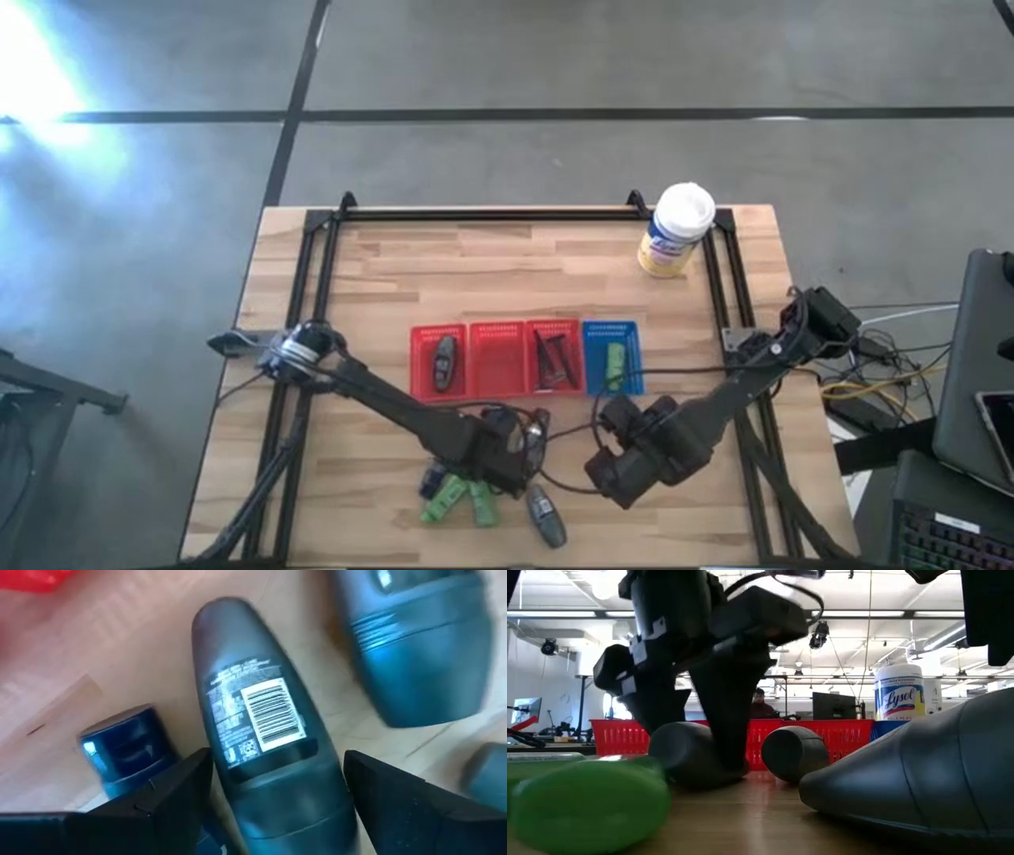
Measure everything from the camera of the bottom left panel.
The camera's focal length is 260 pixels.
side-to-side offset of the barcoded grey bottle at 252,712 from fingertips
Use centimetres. 1.1 left
